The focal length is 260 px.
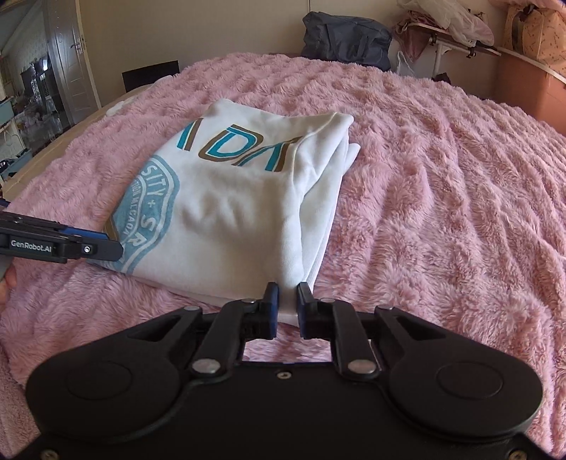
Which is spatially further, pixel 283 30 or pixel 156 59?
pixel 156 59

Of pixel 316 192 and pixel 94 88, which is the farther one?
pixel 94 88

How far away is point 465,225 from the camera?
252 mm

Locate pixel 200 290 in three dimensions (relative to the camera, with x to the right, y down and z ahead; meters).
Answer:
(-0.067, 0.049, 0.198)

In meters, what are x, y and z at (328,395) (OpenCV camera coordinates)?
(0.010, 0.036, 0.049)

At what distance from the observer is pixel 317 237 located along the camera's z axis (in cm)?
19.3

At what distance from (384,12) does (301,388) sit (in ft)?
5.97

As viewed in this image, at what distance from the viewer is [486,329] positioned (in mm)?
172

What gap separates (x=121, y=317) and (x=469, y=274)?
334mm

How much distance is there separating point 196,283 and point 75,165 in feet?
1.38

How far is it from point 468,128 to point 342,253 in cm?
43.3

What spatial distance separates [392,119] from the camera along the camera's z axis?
1.408 feet

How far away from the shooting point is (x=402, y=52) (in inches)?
48.32

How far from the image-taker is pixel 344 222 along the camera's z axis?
0.26m

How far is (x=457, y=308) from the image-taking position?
0.628ft

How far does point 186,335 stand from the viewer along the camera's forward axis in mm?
71

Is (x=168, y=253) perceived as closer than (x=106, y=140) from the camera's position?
Yes

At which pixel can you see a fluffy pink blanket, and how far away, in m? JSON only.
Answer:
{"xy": [442, 198], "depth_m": 0.289}
